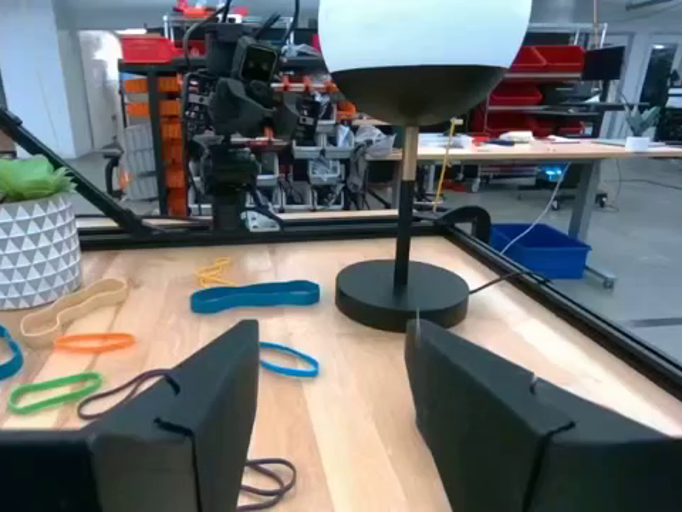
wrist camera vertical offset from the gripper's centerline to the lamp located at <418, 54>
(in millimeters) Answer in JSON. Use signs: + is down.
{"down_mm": -81}

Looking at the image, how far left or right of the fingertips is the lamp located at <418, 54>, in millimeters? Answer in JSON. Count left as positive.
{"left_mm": -99}

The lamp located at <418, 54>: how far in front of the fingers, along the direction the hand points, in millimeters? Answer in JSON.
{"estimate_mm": 322}

